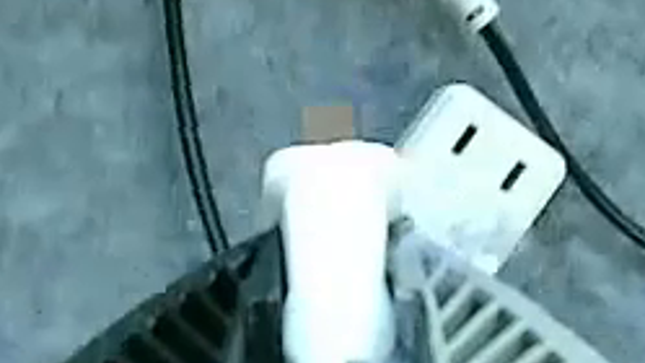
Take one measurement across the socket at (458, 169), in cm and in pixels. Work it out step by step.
Actual size ≈ 3.0 cm
Opposite edges: (404, 129), (530, 224)
Size in the image = √((530 - 404)² + (224 - 129)²) = 158 px
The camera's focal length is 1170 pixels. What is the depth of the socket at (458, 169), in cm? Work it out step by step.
Distance = focal length · actual size / size in the image = 1170 · 3.0 / 158 = 22.2 cm
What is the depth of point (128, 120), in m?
0.235
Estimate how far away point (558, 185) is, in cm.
22.7
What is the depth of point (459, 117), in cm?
22.3
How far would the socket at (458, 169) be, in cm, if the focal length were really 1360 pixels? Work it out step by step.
Distance = focal length · actual size / size in the image = 1360 · 3.0 / 158 = 25.8 cm
